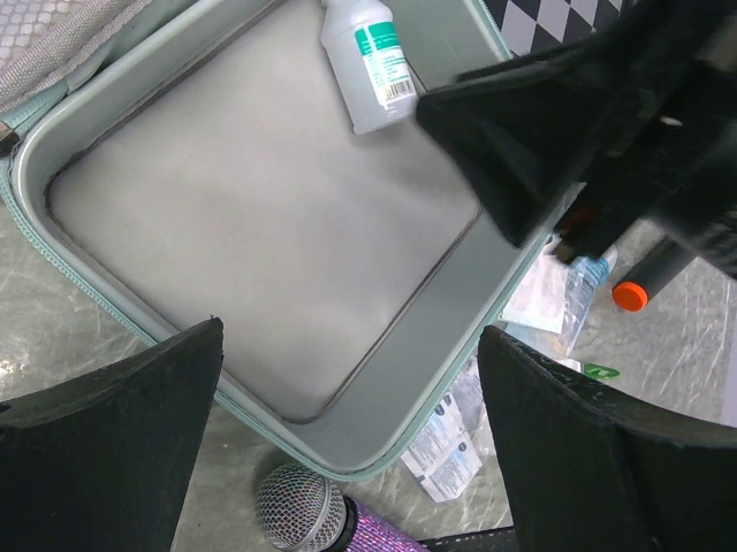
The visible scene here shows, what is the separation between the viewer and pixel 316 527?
0.261m

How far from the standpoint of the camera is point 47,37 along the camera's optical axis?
0.146m

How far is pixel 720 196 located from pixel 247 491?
0.289 meters

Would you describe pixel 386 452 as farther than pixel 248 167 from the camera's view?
No

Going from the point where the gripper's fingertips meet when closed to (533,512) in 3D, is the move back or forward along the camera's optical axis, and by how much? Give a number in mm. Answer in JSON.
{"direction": "back", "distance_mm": 52}

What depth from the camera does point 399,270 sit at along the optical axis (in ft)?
1.083

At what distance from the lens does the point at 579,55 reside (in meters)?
0.128

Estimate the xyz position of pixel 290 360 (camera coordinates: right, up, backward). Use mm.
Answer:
(-49, -53, -291)

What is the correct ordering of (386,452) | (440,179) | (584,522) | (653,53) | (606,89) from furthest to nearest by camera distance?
1. (440,179)
2. (386,452)
3. (606,89)
4. (653,53)
5. (584,522)

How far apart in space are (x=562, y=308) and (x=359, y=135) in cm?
25.1

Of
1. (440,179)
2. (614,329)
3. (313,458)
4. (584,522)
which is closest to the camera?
(584,522)

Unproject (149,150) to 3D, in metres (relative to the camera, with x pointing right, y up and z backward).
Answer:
(-0.118, 0.070, -0.243)

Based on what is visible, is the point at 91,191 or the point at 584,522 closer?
the point at 584,522

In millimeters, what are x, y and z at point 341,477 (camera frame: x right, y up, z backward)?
(-13, -100, -225)

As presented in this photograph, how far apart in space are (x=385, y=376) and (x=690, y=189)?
0.204 metres

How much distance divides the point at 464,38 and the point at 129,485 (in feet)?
0.934

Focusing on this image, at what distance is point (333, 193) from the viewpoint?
301 millimetres

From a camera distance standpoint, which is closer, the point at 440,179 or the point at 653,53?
the point at 653,53

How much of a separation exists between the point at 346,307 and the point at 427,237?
8.5cm

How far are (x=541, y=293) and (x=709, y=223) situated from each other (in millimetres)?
286

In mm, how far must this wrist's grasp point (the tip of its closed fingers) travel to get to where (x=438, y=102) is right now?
103

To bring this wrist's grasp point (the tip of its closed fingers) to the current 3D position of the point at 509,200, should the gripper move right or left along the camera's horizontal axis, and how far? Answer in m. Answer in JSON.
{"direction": "right", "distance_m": 0.062}

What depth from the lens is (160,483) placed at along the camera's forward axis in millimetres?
106

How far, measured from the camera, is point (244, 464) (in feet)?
0.941

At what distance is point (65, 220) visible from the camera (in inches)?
8.87

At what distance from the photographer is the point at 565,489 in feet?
0.270

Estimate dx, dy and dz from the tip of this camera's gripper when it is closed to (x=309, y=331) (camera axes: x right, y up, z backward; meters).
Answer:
(-0.032, -0.017, -0.147)
